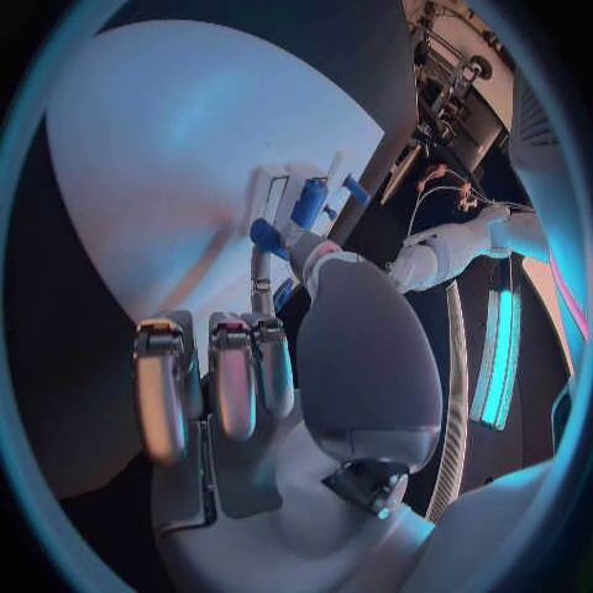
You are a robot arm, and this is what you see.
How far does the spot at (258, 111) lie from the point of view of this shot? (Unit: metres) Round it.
0.07
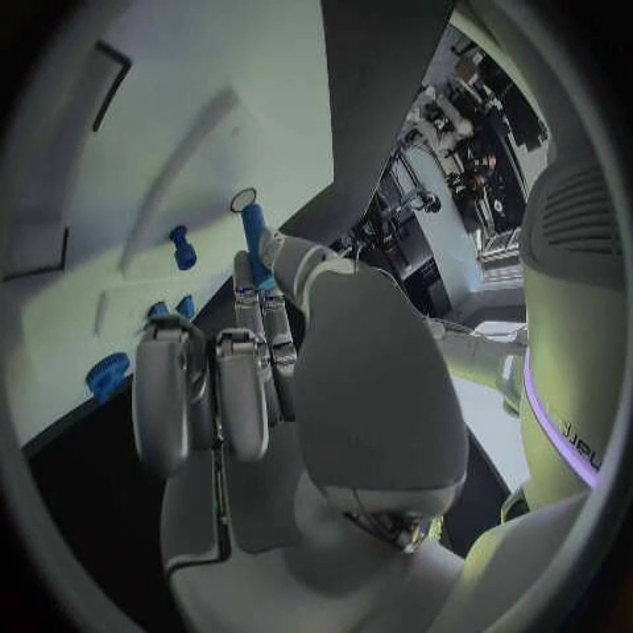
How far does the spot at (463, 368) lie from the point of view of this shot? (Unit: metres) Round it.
0.33
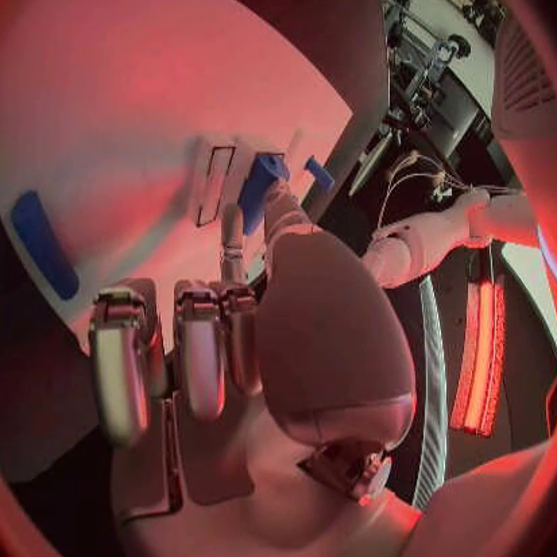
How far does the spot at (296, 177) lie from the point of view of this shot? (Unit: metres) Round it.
0.23
